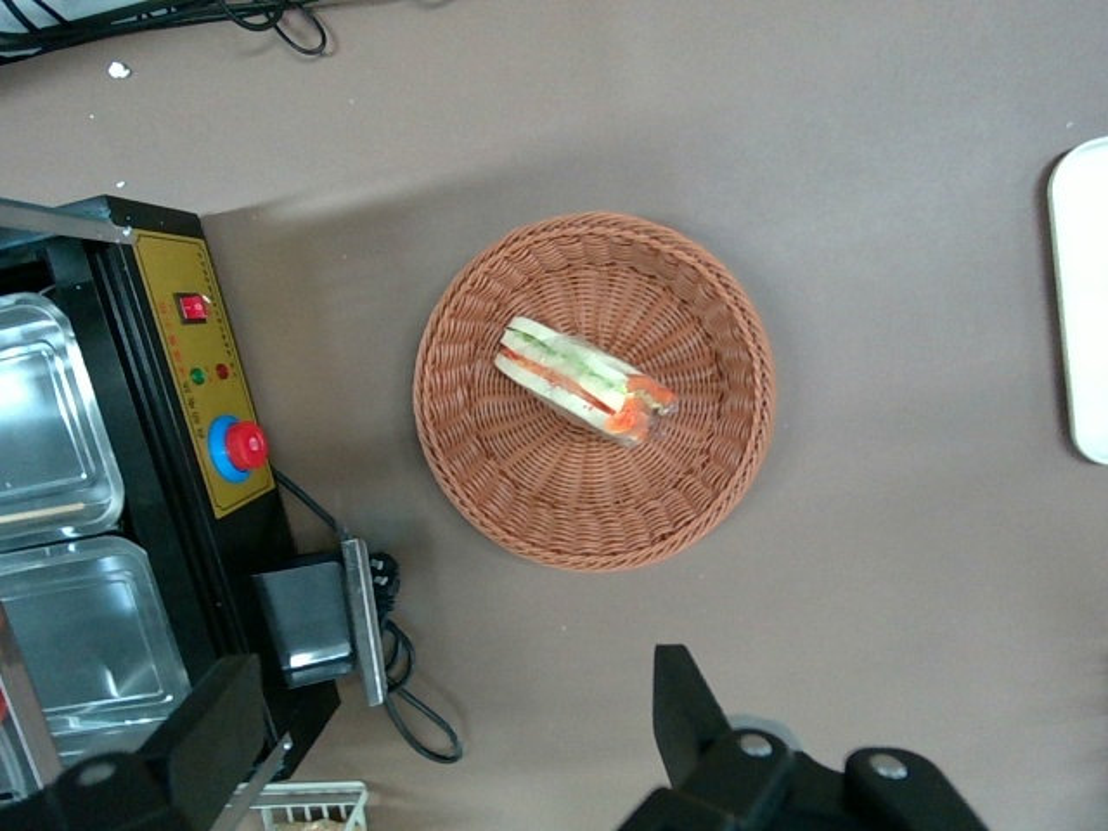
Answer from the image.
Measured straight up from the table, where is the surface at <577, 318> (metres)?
Around 0.018 m.

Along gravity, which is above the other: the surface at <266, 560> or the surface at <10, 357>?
The surface at <10, 357>.

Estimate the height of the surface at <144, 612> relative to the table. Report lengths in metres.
Around 0.112 m.

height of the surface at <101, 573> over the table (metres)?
Around 0.116 m.

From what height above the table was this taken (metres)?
Around 0.595 m.

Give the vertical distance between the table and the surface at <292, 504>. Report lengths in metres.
Around 0.000 m.

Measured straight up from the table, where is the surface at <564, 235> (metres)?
Around 0.055 m.

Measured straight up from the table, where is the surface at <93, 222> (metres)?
Around 0.138 m.

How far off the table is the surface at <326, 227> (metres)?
Around 0.000 m.

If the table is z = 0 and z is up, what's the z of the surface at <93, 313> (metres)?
Around 0.133 m.

